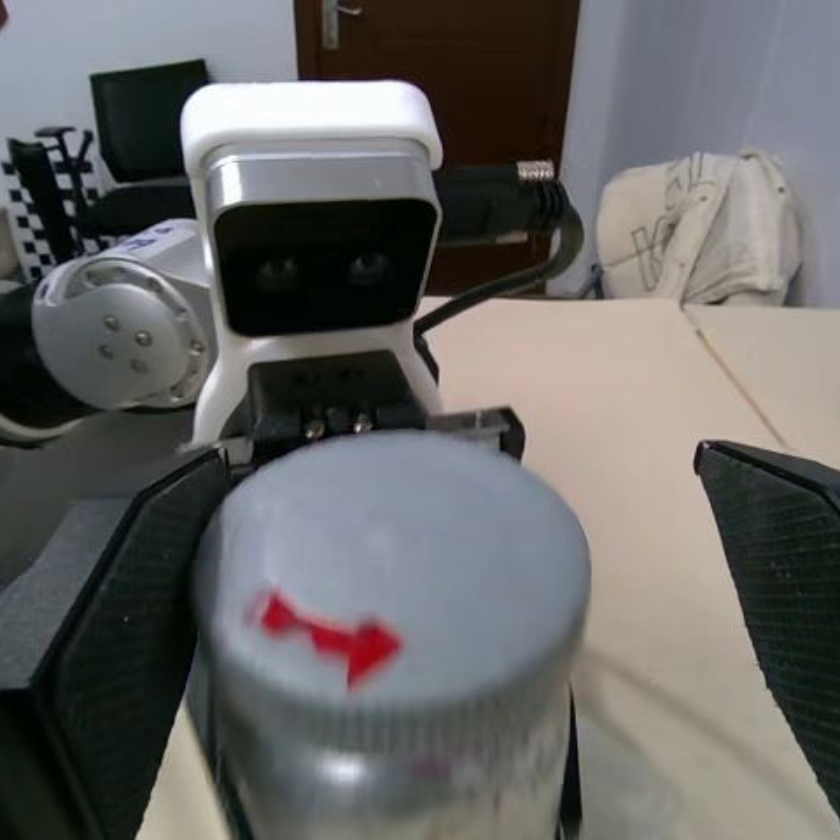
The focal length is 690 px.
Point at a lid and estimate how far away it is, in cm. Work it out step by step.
Pixel: (394, 581)
Endpoints: (196, 590), (588, 590)
Span in the image = 588 - 196 = 392 px
True span: about 4.5 cm
Depth = focal length * true span / span in the image = 690 * 4.5 / 392 = 7.9 cm
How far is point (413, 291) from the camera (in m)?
0.145
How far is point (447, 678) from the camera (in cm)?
6.7
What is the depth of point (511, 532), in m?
0.081
